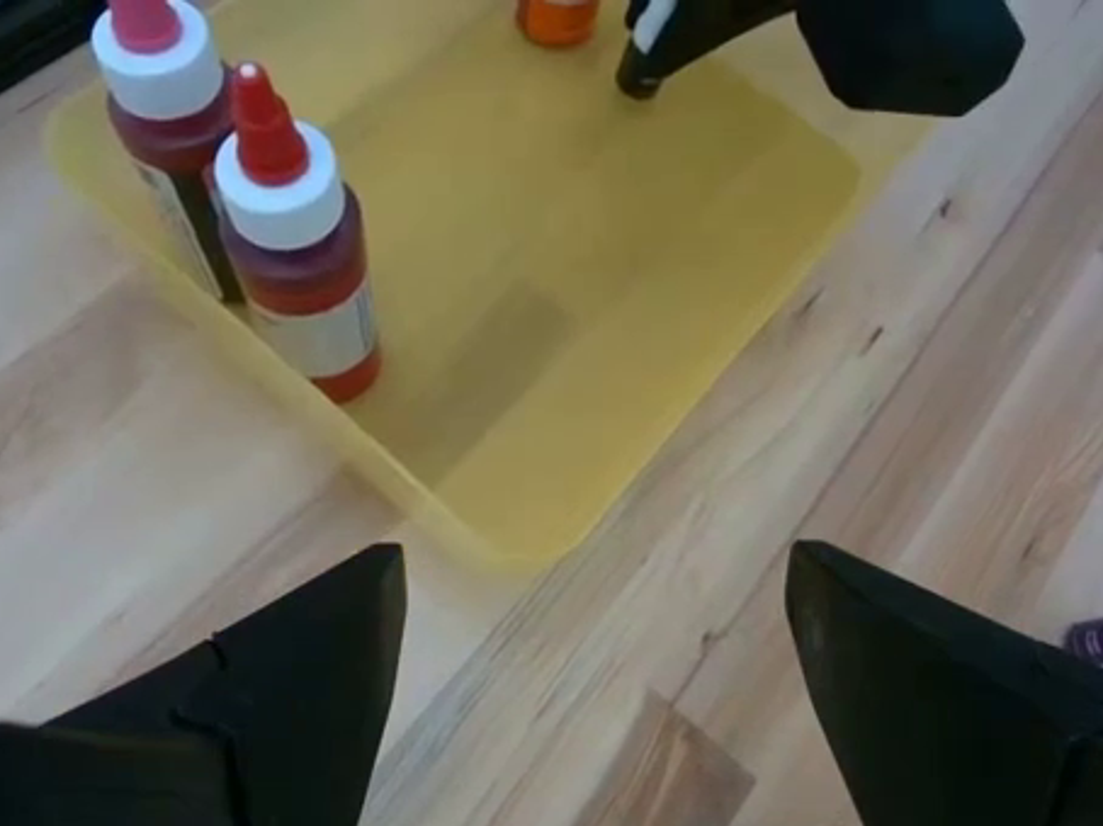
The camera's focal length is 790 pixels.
To fit around the red-capped bottle at (290, 202), the fingers should spread 3.2 centimeters.
